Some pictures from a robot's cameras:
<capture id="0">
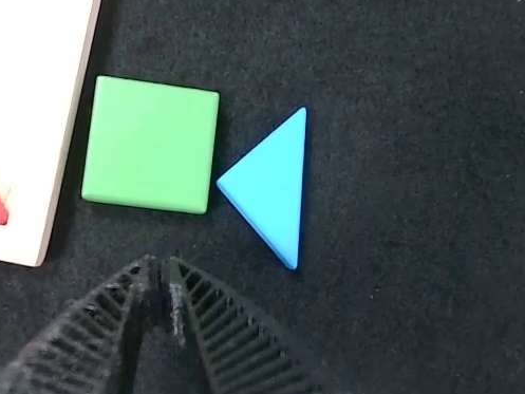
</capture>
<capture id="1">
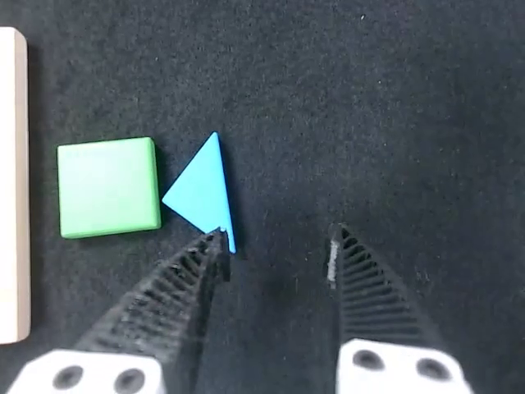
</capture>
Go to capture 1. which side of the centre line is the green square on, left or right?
left
